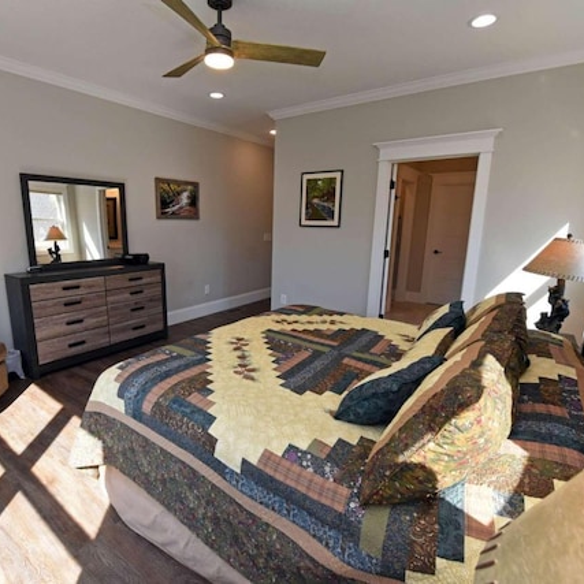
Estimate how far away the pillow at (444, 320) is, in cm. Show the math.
Edges: (419, 327), (465, 327)
Physical size ≈ 25.3 cm
Size in the image = 465 - 419 = 46 px
Focal length ≈ 360 px
Depth = focal length * physical size / size in the image = 360 * 25.3 / 46 = 198.0 cm
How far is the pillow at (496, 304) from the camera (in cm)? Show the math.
Edges: (466, 317), (523, 294)
Physical size ≈ 33.4 cm
Size in the image = sqrt((523 - 466)^2 + (317 - 294)^2) = 61 px
Depth = focal length * physical size / size in the image = 360 * 33.4 / 61 = 197.1 cm
